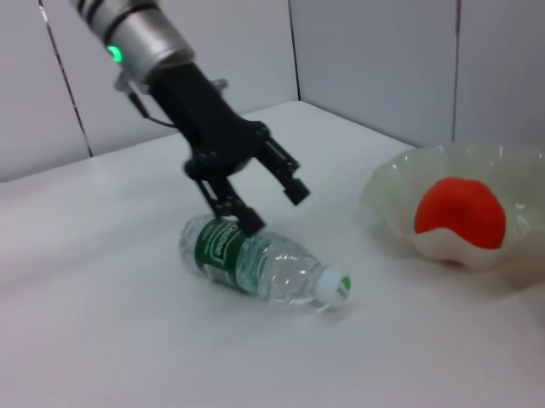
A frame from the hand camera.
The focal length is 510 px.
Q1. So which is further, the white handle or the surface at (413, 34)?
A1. I can't see the white handle here.

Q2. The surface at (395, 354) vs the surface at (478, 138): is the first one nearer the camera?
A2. yes

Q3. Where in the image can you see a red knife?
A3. This photo doesn't show any red knife.

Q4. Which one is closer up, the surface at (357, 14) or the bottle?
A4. the bottle

